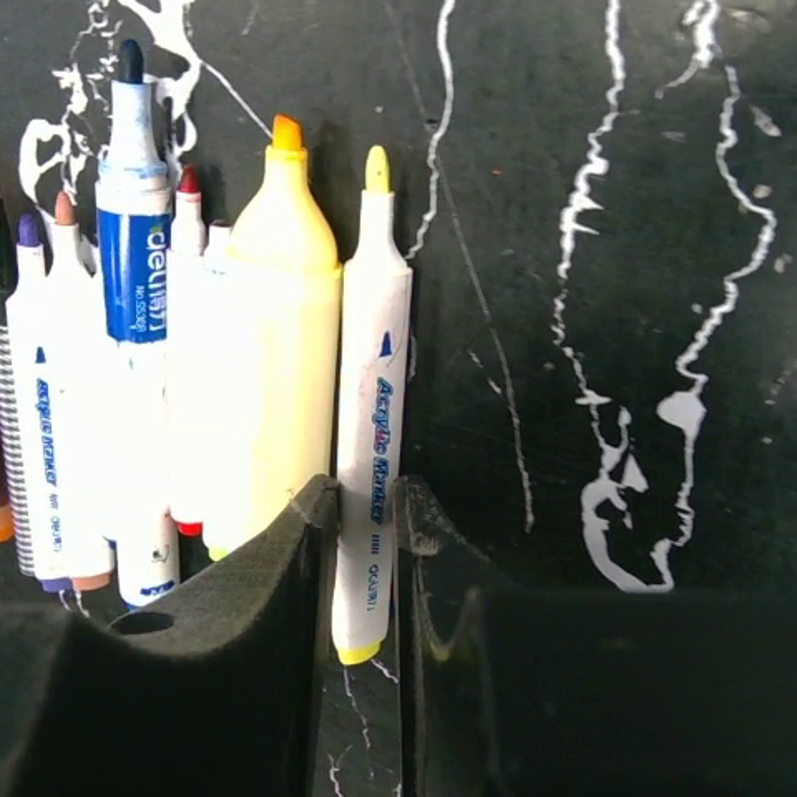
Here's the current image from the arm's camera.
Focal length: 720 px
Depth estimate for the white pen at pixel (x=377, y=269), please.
5.0 in
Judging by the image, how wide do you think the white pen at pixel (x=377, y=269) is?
0.5 in
